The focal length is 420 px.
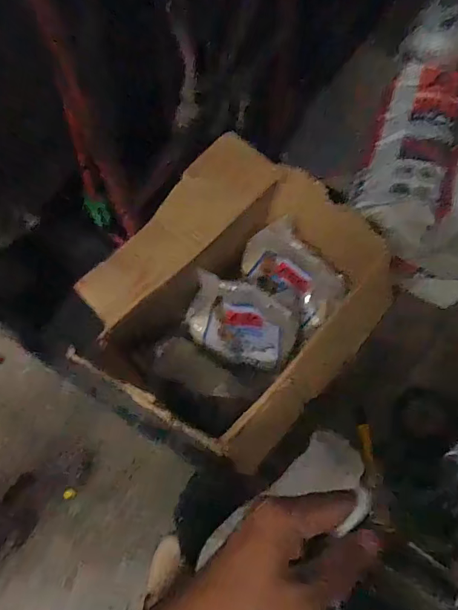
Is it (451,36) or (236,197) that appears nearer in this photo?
(236,197)

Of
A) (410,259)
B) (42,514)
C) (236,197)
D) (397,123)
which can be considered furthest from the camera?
(42,514)

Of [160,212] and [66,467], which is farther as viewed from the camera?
[66,467]

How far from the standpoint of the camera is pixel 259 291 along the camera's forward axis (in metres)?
0.623

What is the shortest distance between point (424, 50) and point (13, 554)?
162.4 centimetres

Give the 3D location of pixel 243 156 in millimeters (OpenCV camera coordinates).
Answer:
(21, -215, 609)

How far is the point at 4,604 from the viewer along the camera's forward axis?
113.9 cm

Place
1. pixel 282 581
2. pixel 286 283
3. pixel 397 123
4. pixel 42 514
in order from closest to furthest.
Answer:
pixel 282 581, pixel 286 283, pixel 397 123, pixel 42 514

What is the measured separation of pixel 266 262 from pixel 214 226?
13.8 centimetres

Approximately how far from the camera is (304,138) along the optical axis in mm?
1234

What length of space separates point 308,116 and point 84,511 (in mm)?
1321

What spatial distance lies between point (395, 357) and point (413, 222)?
0.823 ft

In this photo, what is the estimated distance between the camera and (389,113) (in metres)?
0.877

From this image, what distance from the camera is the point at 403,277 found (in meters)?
0.783

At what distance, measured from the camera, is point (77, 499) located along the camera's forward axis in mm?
1249

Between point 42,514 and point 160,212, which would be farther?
point 42,514

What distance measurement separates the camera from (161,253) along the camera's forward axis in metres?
0.573

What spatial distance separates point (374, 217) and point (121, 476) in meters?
1.028

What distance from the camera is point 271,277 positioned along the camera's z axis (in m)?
0.698

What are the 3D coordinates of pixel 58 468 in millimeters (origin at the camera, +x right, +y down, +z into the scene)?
(-508, 486, 1253)

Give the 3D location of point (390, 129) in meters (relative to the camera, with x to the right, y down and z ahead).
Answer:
(0.329, -0.358, 0.859)

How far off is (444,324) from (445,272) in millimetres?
100

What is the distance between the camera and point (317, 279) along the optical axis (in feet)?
2.165
